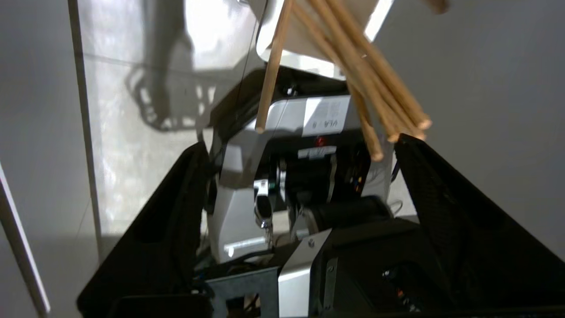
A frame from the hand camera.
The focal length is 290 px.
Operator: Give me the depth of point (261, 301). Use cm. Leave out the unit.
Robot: 43.7
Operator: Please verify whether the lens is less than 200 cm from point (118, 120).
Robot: yes
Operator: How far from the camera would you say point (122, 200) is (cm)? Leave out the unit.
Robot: 93.9
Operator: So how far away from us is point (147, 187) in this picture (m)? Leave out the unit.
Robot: 0.928
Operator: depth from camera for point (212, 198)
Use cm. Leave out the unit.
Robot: 73.0
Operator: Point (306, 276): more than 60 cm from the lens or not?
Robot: no
